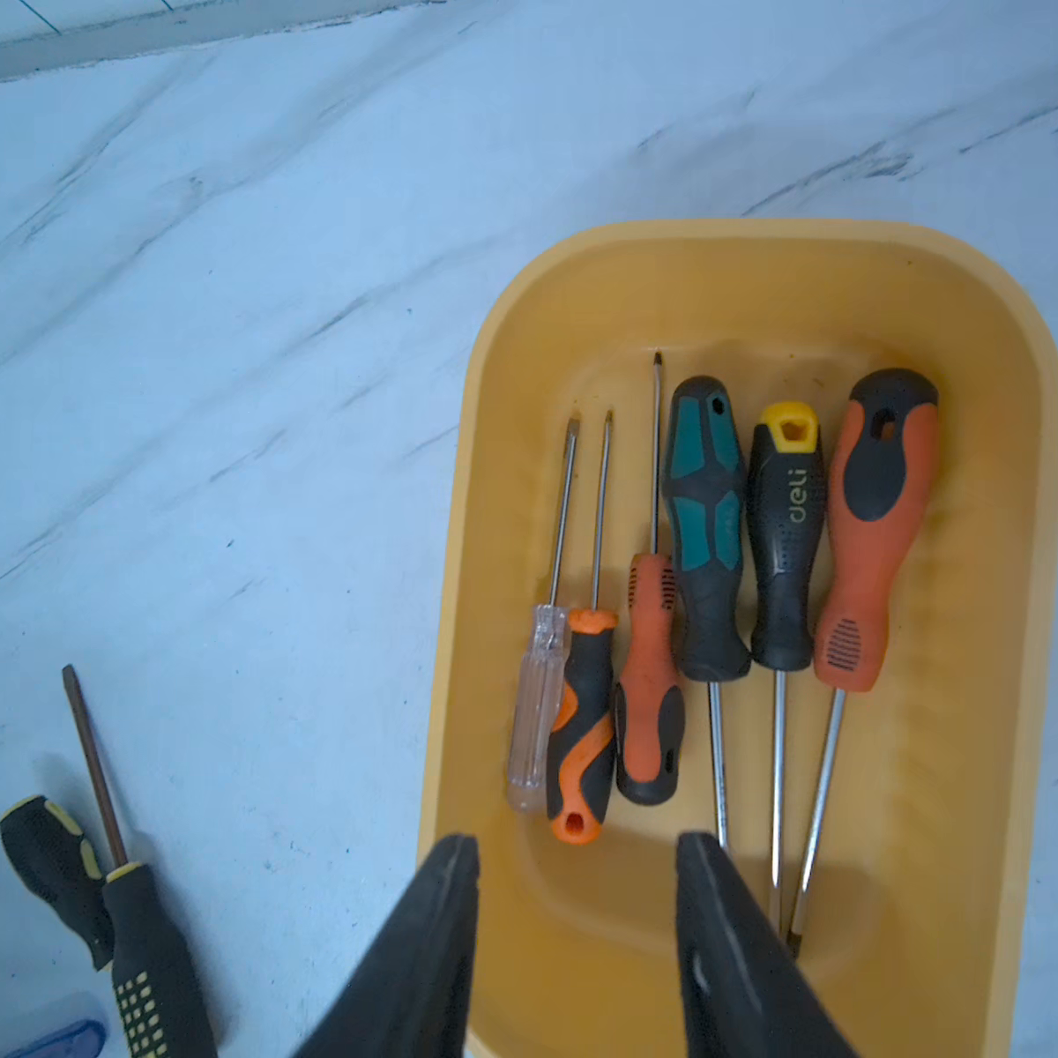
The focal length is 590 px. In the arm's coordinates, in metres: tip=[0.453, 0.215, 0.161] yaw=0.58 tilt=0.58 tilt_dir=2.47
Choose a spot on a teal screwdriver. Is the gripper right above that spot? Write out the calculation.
Teal screwdriver: at (701, 468)
Where the gripper would land: (649, 715)
Gap right in the image ≈ 0.018 m
Gap up in the image ≈ 0.079 m
Image right, in the arm's axes = (cos(yaw), sin(yaw)) = (cos(0.58), sin(0.58)) = (0.836, 0.548)
Image up, in the arm's axes = (-sin(yaw), cos(yaw)) = (-0.548, 0.836)
Move = gap right × image right + gap up × image up = 0.018 × (0.836, 0.548) + 0.079 × (-0.548, 0.836) = (-0.028, 0.076) m
New position = tip + move = (0.453, 0.215) + (-0.028, 0.076) = (0.425, 0.291) m
Distance to move = √((-0.028)² + 0.076²) = 0.081 m
Lined up (within 0.02 m)? 0.081 ≥ 0.02, so no
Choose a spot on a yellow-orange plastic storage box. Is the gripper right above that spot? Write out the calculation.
Yellow-orange plastic storage box: at (784, 306)
Where the gripper would land: (649, 715)
Gap right in the image ≈ 0.047 m
Gap up in the image ≈ 0.130 m
Image right, in the arm's axes = (cos(yaw), sin(yaw)) = (cos(0.58), sin(0.58)) = (0.836, 0.548)
Image up, in the arm's axes = (-sin(yaw), cos(yaw)) = (-0.548, 0.836)
Move = gap right × image right + gap up × image up = 0.047 × (0.836, 0.548) + 0.130 × (-0.548, 0.836) = (-0.032, 0.134) m
New position = tip + move = (0.453, 0.215) + (-0.032, 0.134) = (0.421, 0.349) m
Distance to move = √((-0.032)² + 0.134²) = 0.138 m
Lined up (within 0.02 m)? 0.138 ≥ 0.02, so no
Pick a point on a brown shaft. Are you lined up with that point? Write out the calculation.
Brown shaft: at (72, 685)
Where the gripper would land: (649, 715)
Gap right in the image ≈ -0.290 m
Gap up in the image ≈ -0.006 m (as if seen from straight overhead; perspective puts the point's pixel above the landing spot)
Image right, in the arm's axes = (cos(yaw), sin(yaw)) = (cos(0.58), sin(0.58)) = (0.836, 0.548)
Image up, in the arm's axes = (-sin(yaw), cos(yaw)) = (-0.548, 0.836)
Move = gap right × image right + gap up × image up = -0.290 × (0.836, 0.548) + (-0.006) × (-0.548, 0.836) = (-0.239, -0.164) m
New position = tip + move = (0.453, 0.215) + (-0.239, -0.164) = (0.214, 0.051) m
Distance to move = √((-0.239)² + (-0.164)²) = 0.290 m
Lined up (within 0.02 m)? 0.290 ≥ 0.02, so no
